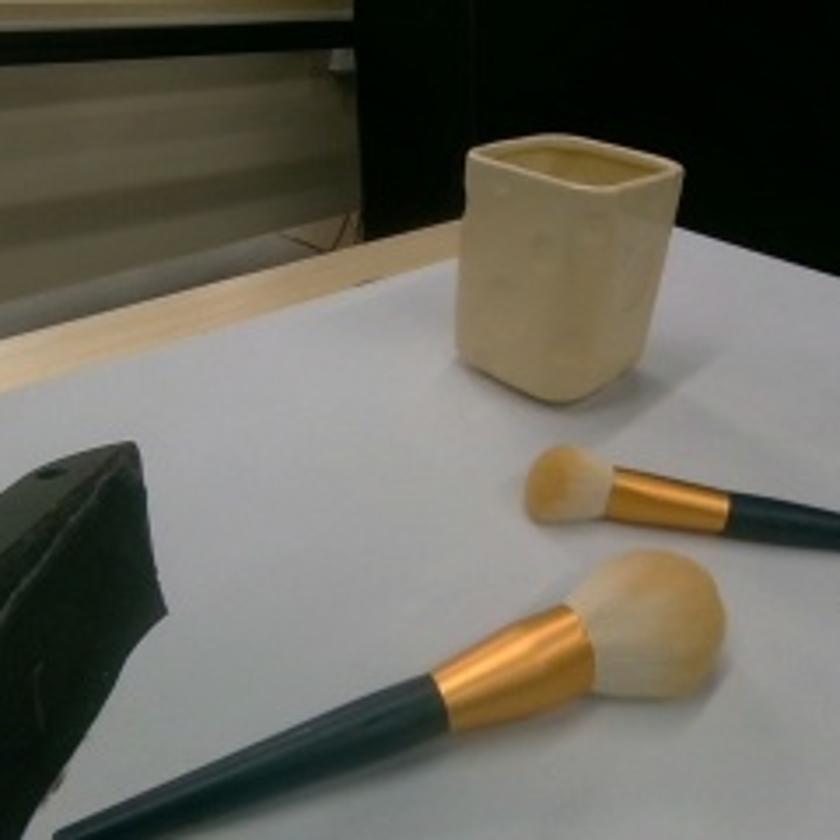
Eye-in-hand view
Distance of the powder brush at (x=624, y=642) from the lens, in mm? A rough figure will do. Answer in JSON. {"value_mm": 217}
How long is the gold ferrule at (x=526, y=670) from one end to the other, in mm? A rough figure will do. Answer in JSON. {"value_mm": 44}
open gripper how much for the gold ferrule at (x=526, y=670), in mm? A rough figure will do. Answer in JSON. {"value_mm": 23}
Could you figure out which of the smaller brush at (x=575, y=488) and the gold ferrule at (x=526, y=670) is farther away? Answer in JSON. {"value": "smaller brush"}
